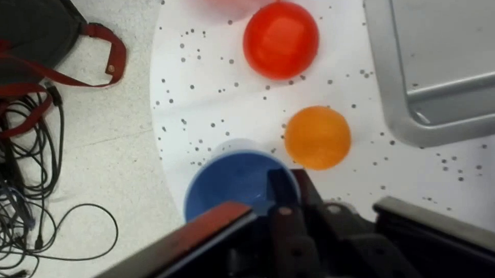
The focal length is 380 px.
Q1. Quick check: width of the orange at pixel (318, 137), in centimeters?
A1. 4

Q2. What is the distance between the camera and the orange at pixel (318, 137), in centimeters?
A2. 23

